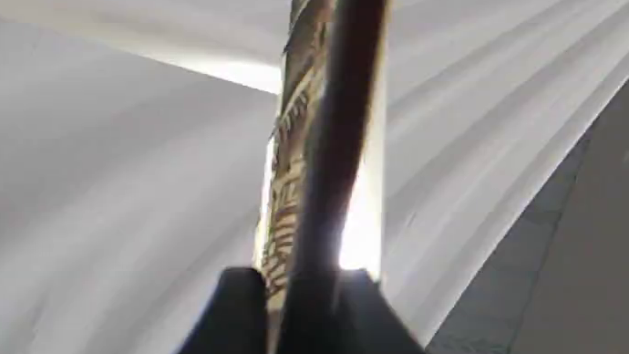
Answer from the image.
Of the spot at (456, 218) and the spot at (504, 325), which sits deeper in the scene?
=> spot at (504, 325)
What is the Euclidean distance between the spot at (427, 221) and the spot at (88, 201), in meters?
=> 0.53
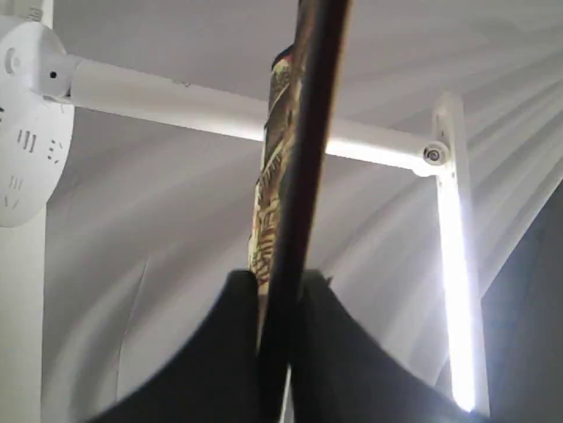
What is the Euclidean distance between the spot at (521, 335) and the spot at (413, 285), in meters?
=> 2.84
